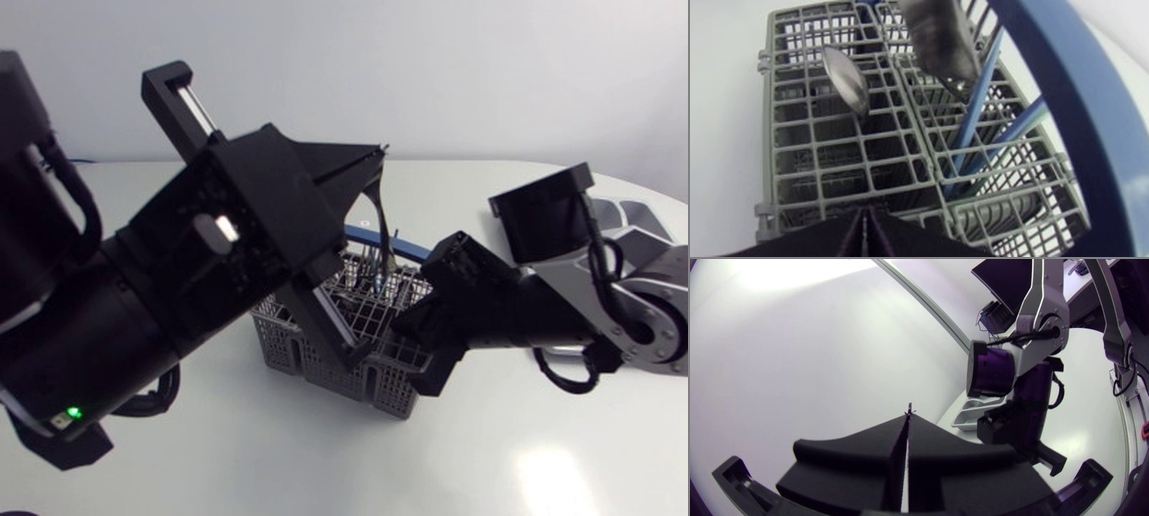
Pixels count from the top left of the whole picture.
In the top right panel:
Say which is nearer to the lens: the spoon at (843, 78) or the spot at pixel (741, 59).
The spoon at (843, 78).
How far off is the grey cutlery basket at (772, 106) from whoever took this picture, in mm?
136 mm.
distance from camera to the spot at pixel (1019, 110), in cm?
17.2 cm.
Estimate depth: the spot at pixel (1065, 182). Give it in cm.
14.2 cm.
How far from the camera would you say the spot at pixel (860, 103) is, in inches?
5.1 in.
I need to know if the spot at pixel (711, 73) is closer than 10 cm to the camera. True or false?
False.
